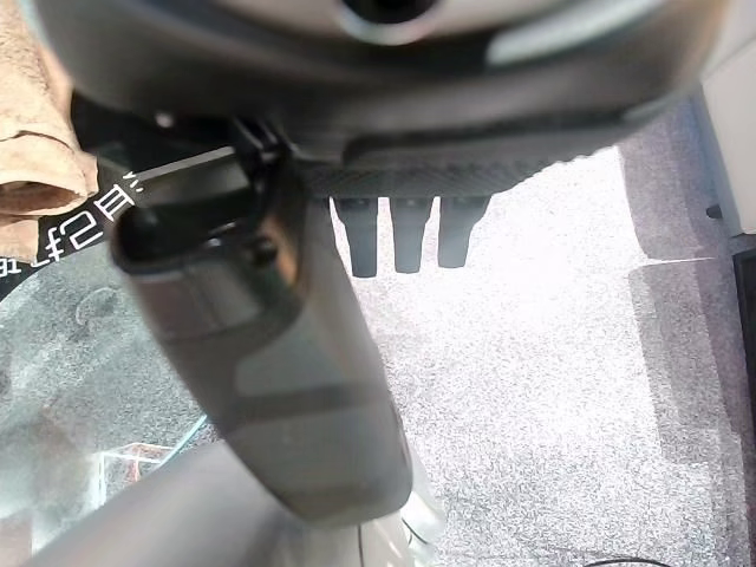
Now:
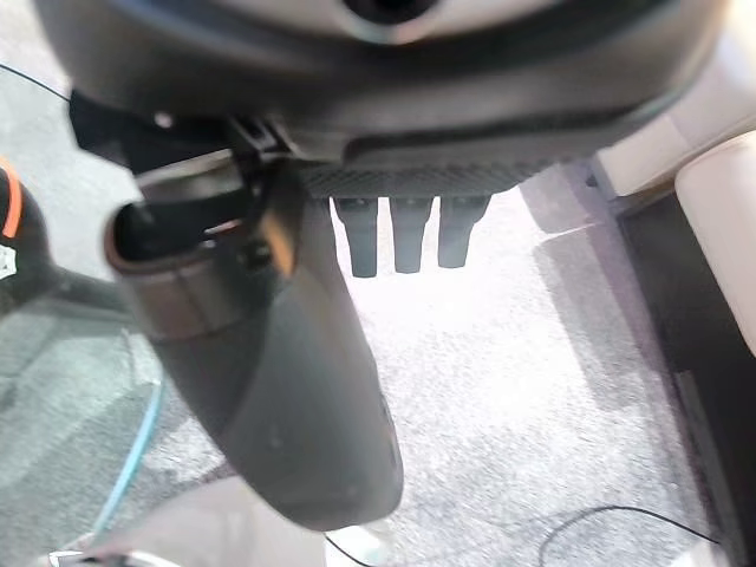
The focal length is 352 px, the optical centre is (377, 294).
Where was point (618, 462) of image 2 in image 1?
[671, 518]
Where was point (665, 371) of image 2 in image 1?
[748, 436]
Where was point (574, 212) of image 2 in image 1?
[686, 241]
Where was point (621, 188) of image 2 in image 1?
[748, 225]
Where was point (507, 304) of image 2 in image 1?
[587, 324]
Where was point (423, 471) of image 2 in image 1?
[460, 470]
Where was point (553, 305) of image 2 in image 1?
[638, 336]
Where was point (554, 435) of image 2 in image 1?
[608, 472]
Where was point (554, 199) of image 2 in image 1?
[666, 222]
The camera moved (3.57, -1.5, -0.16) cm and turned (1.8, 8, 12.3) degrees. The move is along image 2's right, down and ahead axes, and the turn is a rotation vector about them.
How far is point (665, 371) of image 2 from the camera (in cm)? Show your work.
In image 1: (748, 436)
Lens distortion: too large to triangulate
Depth by eye ≈ 63.1 cm
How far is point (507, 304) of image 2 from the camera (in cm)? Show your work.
In image 1: (587, 324)
Lens distortion: small
Without the rotation = (587, 324) rotated by (-1.8, -8, -12.3) degrees = (528, 295)
Parallax in x = 528 - 507 = 21 px
Pixels from centre = 528 - 377 = 151 px
Depth = (focal length · move right - pixels from centre · move ahead) / parallax = (352 · 3.57 - 151 · (-0.16)) / 21 = (1256.64 - (-24.16)) / 21 = 1280.8 / 21 = 61.0 cm
